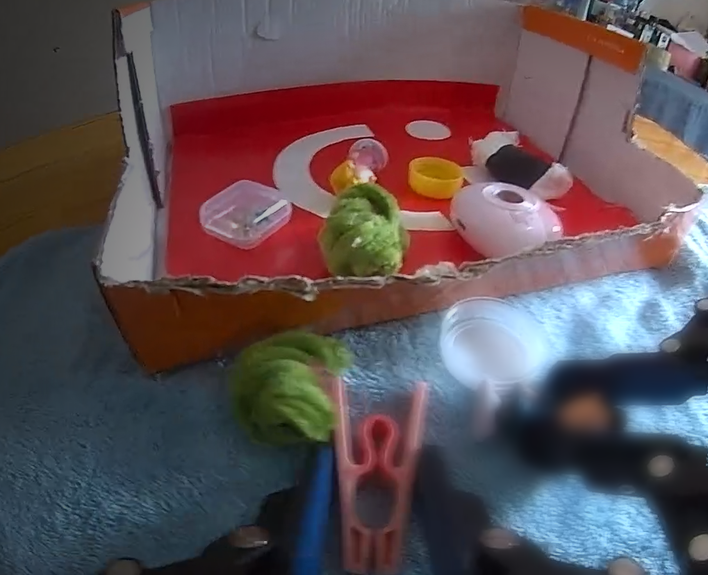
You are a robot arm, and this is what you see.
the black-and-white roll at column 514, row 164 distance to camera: 23 cm
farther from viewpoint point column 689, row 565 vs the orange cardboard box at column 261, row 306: the orange cardboard box at column 261, row 306
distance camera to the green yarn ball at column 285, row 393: 11 cm
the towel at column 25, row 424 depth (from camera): 12 cm
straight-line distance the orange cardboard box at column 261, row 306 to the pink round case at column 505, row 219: 11 cm
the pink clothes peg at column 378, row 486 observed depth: 11 cm
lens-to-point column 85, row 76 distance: 90 cm
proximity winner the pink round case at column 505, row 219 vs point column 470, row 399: point column 470, row 399
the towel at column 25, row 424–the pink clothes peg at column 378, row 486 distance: 13 cm
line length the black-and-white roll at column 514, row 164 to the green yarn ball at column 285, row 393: 19 cm
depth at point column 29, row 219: 22 cm
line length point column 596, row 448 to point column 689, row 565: 5 cm
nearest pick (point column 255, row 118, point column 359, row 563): point column 359, row 563
